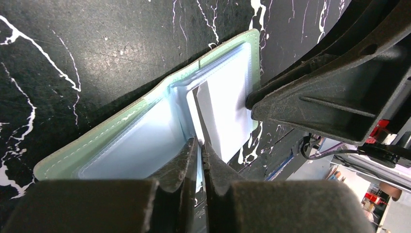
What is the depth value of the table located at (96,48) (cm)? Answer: 9.3
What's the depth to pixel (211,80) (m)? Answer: 0.135
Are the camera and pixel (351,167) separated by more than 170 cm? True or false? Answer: False.
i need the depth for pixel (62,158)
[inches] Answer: 3.7
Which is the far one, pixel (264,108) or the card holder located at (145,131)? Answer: pixel (264,108)
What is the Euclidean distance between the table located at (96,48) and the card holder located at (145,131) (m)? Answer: 0.050
